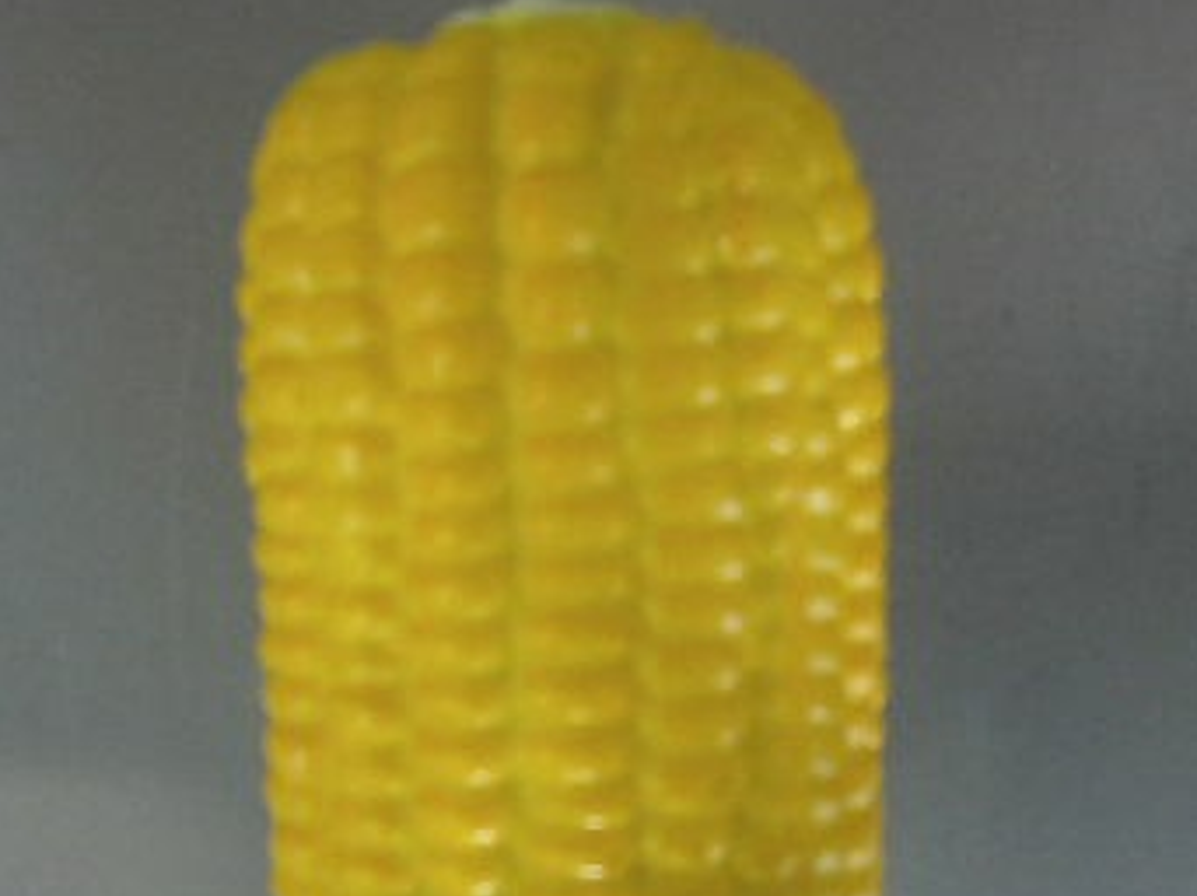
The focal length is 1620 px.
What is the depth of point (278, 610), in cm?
12.2
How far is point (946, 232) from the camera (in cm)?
18.9
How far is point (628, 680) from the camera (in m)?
0.114
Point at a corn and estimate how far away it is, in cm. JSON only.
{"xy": [561, 358], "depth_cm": 11.1}
